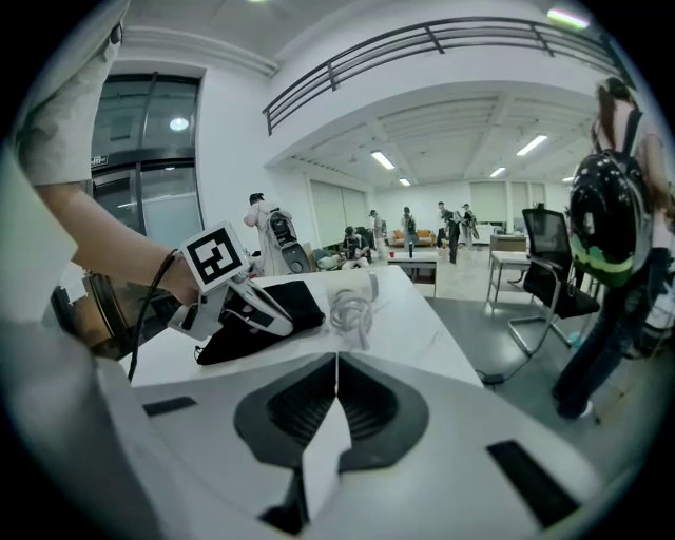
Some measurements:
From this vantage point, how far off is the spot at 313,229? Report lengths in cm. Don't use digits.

three hundred seventy-one centimetres

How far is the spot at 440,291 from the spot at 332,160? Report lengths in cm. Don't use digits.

three hundred sixty-five centimetres

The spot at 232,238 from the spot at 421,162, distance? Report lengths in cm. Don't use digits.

five hundred eighteen centimetres

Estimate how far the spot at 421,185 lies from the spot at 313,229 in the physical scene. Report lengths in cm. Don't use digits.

four hundred thirty-four centimetres

